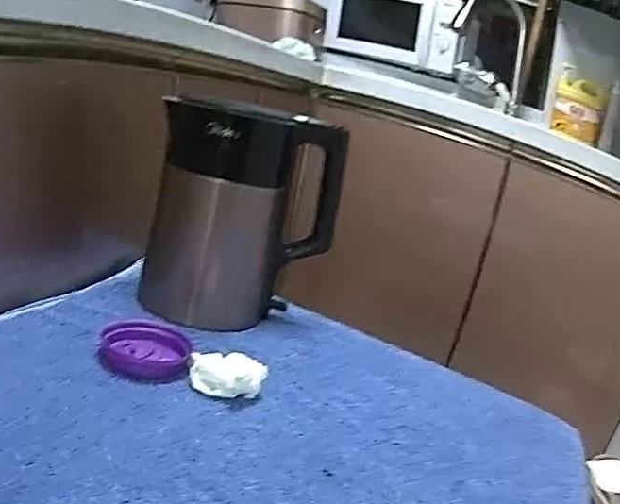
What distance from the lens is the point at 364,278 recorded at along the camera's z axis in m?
1.36

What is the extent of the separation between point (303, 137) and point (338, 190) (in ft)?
0.23

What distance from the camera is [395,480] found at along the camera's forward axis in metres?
0.43

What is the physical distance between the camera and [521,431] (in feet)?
1.89

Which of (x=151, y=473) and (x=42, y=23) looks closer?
(x=151, y=473)

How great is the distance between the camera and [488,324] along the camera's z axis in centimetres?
127.5

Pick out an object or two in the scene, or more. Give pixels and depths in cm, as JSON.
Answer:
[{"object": "crumpled white paper wad", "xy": [228, 375], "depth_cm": 48.0}, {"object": "purple lid", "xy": [144, 350], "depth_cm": 51.5}, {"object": "metal kettle", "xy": [231, 212], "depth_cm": 59.5}]

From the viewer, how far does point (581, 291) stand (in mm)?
1194

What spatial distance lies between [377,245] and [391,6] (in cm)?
85.8

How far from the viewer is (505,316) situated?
1262mm

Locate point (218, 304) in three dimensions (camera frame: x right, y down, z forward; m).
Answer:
(-0.098, 0.056, 0.615)

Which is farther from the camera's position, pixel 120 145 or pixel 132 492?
pixel 120 145

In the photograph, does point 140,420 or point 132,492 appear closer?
point 132,492

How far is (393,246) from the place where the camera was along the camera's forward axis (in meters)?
1.32

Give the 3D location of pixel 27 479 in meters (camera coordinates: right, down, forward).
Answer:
(-0.178, 0.144, 0.316)

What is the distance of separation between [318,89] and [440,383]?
85.4cm

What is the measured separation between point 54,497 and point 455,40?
1670mm

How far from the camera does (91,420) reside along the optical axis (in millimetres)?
400
